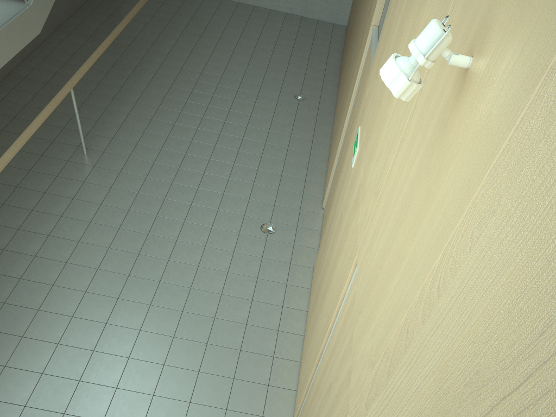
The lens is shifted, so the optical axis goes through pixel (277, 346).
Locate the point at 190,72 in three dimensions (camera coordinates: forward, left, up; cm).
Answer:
(732, 138, 435)

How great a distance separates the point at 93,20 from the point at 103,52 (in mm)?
1169

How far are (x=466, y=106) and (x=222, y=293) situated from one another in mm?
3765

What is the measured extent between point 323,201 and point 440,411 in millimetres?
5176

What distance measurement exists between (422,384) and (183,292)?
391 centimetres

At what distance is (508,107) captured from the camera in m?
0.91

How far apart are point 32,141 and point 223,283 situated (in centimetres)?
327

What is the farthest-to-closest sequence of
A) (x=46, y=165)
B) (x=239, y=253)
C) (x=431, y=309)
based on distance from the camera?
(x=46, y=165) → (x=239, y=253) → (x=431, y=309)

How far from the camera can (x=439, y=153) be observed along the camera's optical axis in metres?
1.31

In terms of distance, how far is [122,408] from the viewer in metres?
3.90

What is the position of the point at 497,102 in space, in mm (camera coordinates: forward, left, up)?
(976, -463, 516)

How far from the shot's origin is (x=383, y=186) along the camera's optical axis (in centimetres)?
205

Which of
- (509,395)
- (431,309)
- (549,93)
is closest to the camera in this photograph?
(509,395)

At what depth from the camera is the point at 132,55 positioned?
7367 mm

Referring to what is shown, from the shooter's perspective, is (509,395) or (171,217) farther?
(171,217)

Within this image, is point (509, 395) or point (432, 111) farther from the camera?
point (432, 111)

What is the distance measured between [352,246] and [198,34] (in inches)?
300

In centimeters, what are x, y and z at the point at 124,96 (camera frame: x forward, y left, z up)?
(665, 221, 361)

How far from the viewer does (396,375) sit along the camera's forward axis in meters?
1.30

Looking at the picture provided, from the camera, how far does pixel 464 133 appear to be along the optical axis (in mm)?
1139

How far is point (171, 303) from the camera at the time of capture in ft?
15.1

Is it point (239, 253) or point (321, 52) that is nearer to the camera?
point (239, 253)

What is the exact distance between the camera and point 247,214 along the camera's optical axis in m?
5.55
